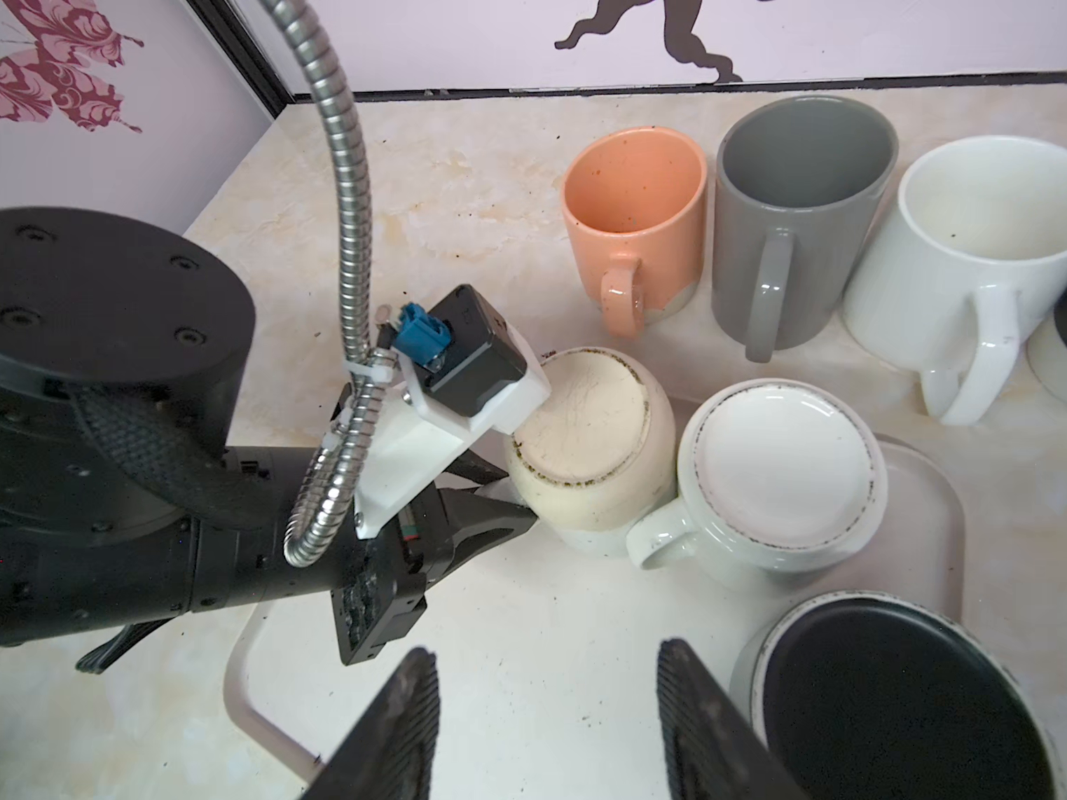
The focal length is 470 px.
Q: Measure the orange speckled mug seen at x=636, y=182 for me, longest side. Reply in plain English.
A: That's around 135mm.
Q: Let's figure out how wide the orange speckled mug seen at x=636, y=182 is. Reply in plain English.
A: Close to 80mm.
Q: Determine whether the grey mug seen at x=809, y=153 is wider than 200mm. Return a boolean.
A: false
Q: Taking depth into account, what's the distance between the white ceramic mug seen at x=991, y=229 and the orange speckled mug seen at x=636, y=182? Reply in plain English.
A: They're about 203mm apart.
